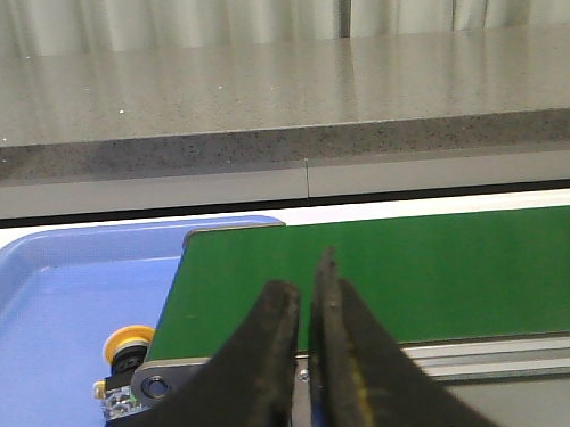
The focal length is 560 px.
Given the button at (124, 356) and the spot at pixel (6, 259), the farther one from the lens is the spot at pixel (6, 259).
